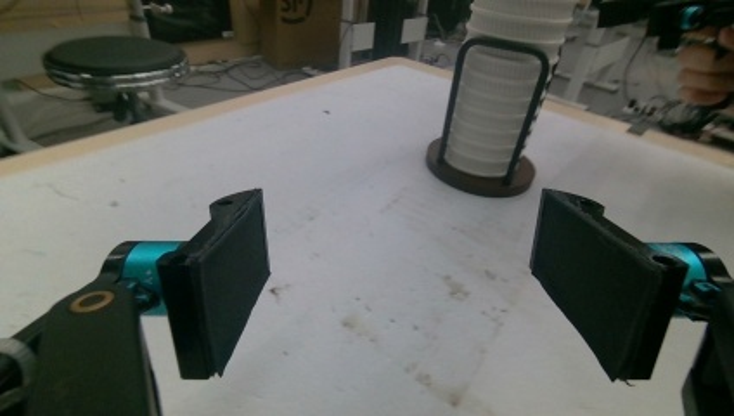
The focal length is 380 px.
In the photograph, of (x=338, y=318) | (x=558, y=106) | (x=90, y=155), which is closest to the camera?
(x=338, y=318)

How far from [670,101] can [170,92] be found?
10.364 ft

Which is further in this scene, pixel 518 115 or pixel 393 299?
pixel 518 115

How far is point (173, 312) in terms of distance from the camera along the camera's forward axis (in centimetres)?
7.0

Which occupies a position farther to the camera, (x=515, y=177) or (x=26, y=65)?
(x=26, y=65)

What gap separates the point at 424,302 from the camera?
0.24 metres

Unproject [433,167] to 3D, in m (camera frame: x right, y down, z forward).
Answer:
(0.064, -0.039, 0.362)

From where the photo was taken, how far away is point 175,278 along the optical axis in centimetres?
6.7

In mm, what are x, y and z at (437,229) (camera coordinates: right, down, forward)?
(55, 17, 298)

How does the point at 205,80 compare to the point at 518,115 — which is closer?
the point at 518,115

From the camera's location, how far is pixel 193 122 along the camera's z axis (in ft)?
1.36

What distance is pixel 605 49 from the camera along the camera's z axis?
2513 mm

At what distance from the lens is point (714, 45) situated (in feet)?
1.10

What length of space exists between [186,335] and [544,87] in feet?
0.99

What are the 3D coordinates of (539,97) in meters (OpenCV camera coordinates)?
(0.134, -0.086, 0.293)

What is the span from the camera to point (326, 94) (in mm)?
513

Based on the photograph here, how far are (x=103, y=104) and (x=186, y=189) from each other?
2.02 metres

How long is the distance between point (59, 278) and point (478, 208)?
11.96 inches

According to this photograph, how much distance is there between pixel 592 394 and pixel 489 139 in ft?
0.67

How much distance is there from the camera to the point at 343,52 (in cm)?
225.5

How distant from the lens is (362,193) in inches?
12.93

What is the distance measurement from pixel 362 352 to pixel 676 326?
204 mm

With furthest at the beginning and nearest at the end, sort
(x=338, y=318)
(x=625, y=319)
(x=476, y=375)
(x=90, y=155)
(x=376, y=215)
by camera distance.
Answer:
(x=90, y=155)
(x=376, y=215)
(x=338, y=318)
(x=476, y=375)
(x=625, y=319)
